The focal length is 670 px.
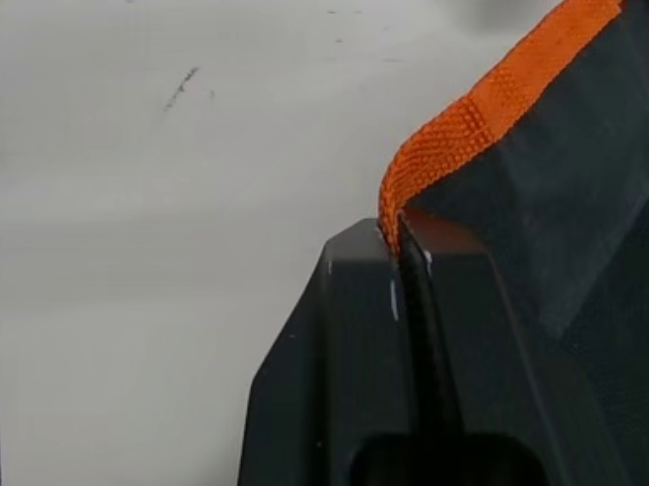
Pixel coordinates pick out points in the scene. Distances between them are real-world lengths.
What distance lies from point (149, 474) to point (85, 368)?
0.071ft

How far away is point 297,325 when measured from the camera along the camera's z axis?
0.072 m

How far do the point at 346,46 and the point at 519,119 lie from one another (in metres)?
0.055

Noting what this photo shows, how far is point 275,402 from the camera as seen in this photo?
6.5cm

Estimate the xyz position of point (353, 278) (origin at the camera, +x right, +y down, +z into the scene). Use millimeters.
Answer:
(3, 4, 72)

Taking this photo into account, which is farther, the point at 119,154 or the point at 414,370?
the point at 119,154

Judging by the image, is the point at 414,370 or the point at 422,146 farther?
the point at 422,146

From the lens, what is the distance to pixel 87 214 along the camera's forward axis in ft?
0.439

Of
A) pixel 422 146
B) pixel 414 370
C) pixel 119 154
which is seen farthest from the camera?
pixel 119 154

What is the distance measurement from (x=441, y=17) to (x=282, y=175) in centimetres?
6.9

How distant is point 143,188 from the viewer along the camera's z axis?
139mm

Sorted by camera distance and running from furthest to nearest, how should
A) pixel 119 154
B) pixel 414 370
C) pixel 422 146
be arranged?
pixel 119 154
pixel 422 146
pixel 414 370

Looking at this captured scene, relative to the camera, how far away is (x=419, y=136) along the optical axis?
0.109 m

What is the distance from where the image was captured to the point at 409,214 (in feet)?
0.295

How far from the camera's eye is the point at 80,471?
0.110 meters

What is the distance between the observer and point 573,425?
0.062m

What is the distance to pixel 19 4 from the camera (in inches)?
6.15

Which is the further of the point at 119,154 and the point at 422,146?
the point at 119,154

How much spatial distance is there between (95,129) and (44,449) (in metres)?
0.067

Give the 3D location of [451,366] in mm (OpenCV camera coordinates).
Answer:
(12, 11, 63)

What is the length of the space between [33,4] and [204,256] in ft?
0.262

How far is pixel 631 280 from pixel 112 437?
0.349 feet

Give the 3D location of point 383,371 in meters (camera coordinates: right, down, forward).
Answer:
(0.006, 0.012, 0.063)
